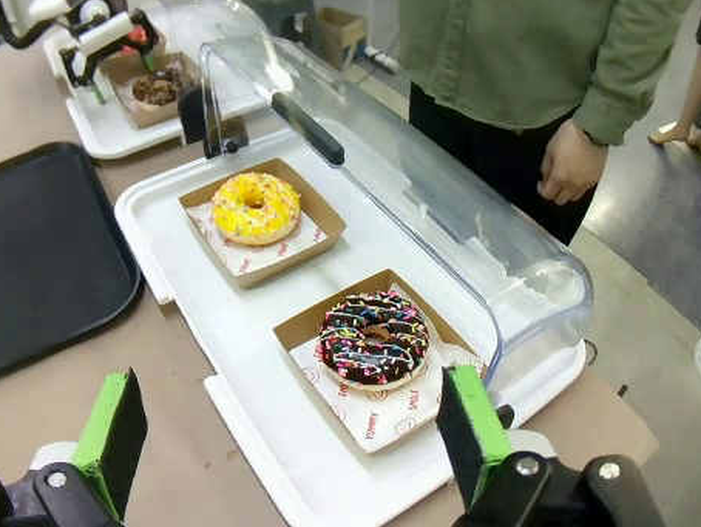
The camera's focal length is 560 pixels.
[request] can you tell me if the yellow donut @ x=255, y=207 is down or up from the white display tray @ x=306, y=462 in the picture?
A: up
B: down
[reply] A: up
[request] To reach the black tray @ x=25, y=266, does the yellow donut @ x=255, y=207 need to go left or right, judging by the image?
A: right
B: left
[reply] B: left
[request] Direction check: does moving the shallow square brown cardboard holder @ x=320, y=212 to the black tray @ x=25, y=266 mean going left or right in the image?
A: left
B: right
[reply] A: left
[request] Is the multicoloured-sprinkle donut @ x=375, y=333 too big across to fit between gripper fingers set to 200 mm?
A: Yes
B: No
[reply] B: No
